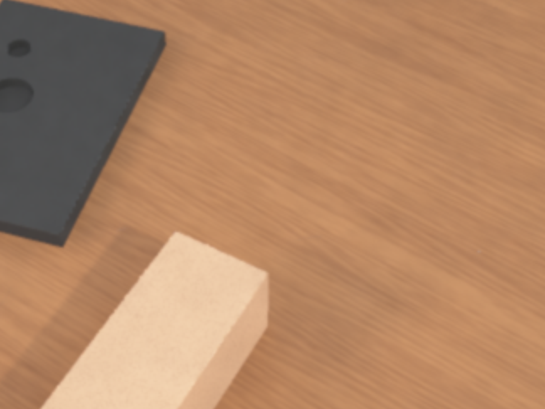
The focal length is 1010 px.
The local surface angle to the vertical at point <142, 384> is 90°.
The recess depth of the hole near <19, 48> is 8mm.
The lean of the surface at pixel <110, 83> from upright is 90°.
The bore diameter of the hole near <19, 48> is 19mm.
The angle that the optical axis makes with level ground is 51°.
